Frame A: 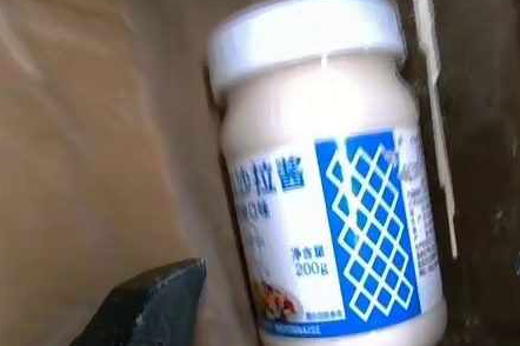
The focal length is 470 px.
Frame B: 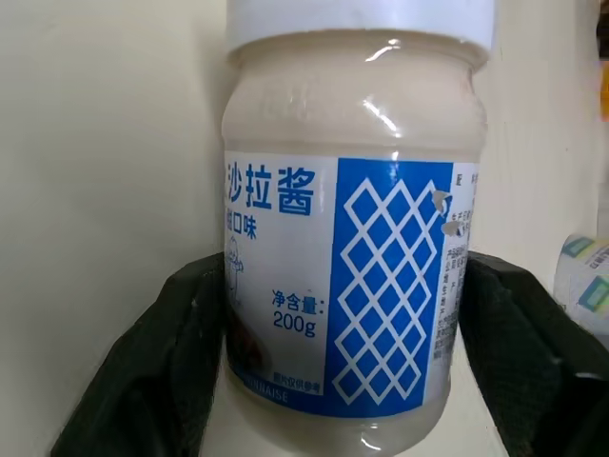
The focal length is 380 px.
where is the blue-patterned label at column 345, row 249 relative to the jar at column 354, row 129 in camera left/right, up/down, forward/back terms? Left 1 millimetre / down 20 millimetres / forward 4 millimetres.
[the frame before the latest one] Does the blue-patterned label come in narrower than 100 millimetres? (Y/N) Y.
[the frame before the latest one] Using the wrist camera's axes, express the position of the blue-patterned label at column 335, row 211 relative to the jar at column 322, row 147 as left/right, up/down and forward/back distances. Right 3 millimetres / down 14 millimetres / forward 2 millimetres.
